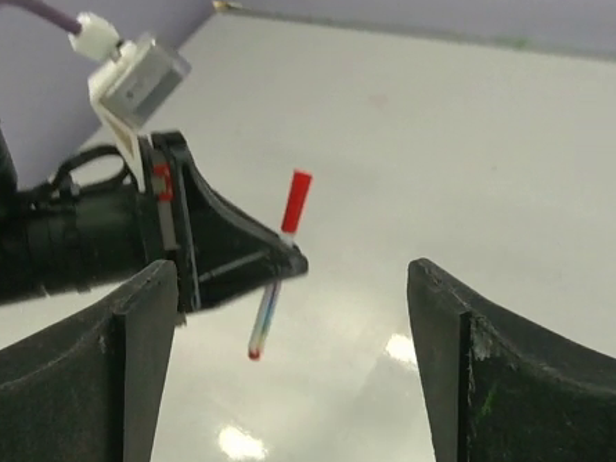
Input: Which one is more distant from the lens: point [180, 122] or point [251, 310]?
Output: Point [180, 122], I'd say.
Input: Is point [457, 375] or point [438, 253] the nearer one?
Output: Point [457, 375] is closer.
Input: Point [348, 454] vs point [440, 346], which is nearer the lens?
Output: Looks like point [440, 346].
Input: Camera distance of point [319, 316]?
Output: It's roughly 48.2 cm from the lens.
Input: Can you measure point [251, 310] to point [319, 316]?
Output: Approximately 6.6 cm.
